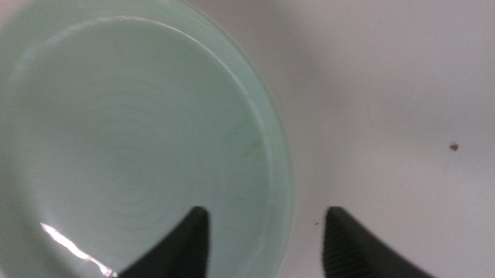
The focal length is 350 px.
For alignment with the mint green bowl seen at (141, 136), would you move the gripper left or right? left
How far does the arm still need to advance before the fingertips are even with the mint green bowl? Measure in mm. 85
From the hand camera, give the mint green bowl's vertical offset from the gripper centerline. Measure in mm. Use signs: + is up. +4
